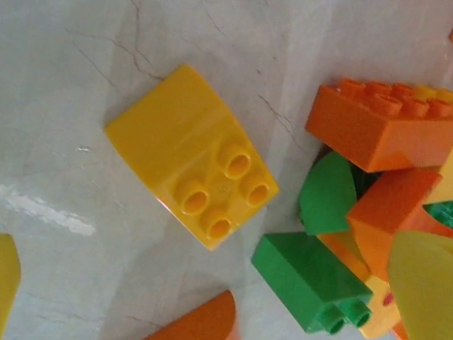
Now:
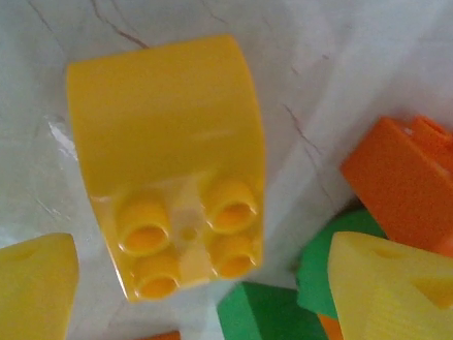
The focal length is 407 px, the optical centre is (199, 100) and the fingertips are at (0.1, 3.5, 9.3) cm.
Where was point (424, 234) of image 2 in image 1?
[366, 148]
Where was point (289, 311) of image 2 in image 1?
[304, 249]
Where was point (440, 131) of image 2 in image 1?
[358, 84]
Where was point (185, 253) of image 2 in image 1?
[228, 202]
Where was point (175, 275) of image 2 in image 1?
[227, 217]
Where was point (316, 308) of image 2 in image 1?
[323, 228]
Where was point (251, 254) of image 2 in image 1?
[265, 183]
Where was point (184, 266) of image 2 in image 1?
[229, 210]
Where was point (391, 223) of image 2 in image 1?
[347, 151]
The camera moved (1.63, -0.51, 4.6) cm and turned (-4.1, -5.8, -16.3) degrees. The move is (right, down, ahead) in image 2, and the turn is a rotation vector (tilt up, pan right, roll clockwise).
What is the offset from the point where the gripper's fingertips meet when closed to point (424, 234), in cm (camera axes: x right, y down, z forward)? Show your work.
Match in image 1: (366, 148)
Lens distortion: small
With the camera's turn undone = (366, 148) rotated by (4.1, 5.8, 16.3) degrees = (397, 173)
Parallax in y = 173 - 234 = -61 px
Pixels from centre = 173 - 100 = 73 px
Depth = (focal length * move down - pixels from centre * move ahead) / parallax = (407 * (-0.51) - 73 * 4.6) / (-61) = (-207.57 - 335.8) / (-61) = -543.37 / (-61) = 8.9 cm
Right of the camera = (x - centre x) * depth / focal length = (424 - 199) * 8.9 / 407 = 4.9 cm
Down from the camera = (y - centre y) * depth / focal length = (234 - 100) * 8.9 / 407 = 2.9 cm
From the fingertips = (right, down, depth) - fingertips = (4.9, 2.9, 8.9) - (0.1, 3.5, 9.3) = (4.8, -0.6, -0.4) cm
If I closed now, would that point be between the fingertips? maybe
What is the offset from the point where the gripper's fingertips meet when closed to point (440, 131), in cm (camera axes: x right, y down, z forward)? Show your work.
Match in image 1: (358, 84)
Lens distortion: small
With the camera's turn undone = (358, 84) rotated by (4.1, 5.8, 16.3) degrees = (410, 107)
Parallax in x = 410 - 440 = -30 px
Pixels from centre = 410 - 199 = 211 px
Depth = (focal length * move right - pixels from centre * move ahead) / parallax = (407 * 1.63 - 211 * 4.6) / (-30) = (663.41 - 970.6) / (-30) = -307.19 / (-30) = 10.2 cm
Right of the camera = (x - centre x) * depth / focal length = (440 - 199) * 10.2 / 407 = 6.0 cm
Down from the camera = (y - centre y) * depth / focal length = (131 - 100) * 10.2 / 407 = 0.8 cm
From the fingertips = (right, down, depth) - fingertips = (6.0, 0.8, 10.2) - (0.1, 3.5, 9.3) = (5.9, -2.7, 0.9) cm
If I closed now, would that point be between the fingertips? no
